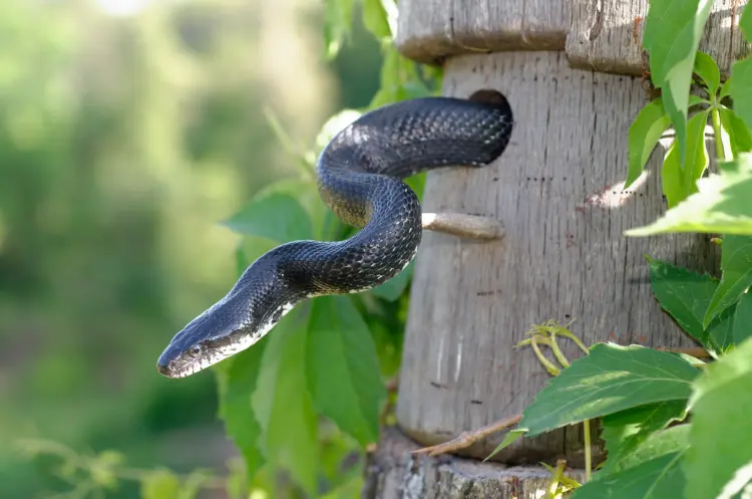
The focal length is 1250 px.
Between the spot at pixel 744,77 and the thin branch at 463,225, the one that comes first in depth is the spot at pixel 744,77.
The camera sees the green leaf at 287,401 at a depth of 0.727 meters.
Along the camera's viewing axis, the spot at pixel 616,258 is 0.644 meters out.
The range from the camera to the spot at pixel 281,264 is 0.654 meters.
Looking through the camera, the spot at pixel 516,65 is about 0.672 meters away.
